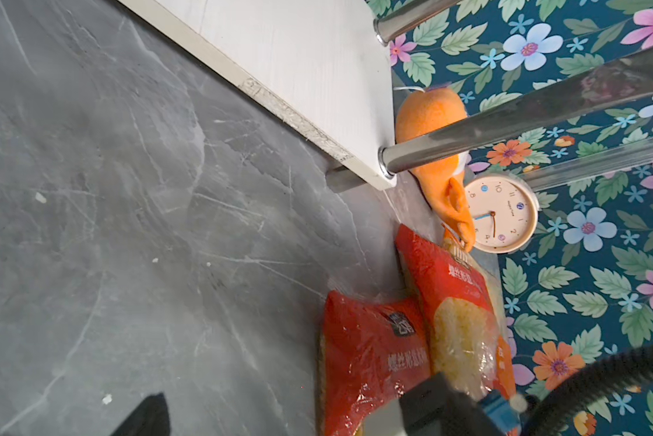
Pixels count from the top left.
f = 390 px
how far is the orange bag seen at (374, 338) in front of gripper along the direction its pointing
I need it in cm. ~18.2 centimetres
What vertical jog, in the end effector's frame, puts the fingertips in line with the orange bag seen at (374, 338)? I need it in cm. 16.2 centimetres down
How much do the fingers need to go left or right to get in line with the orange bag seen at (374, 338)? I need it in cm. 5.7 centimetres right
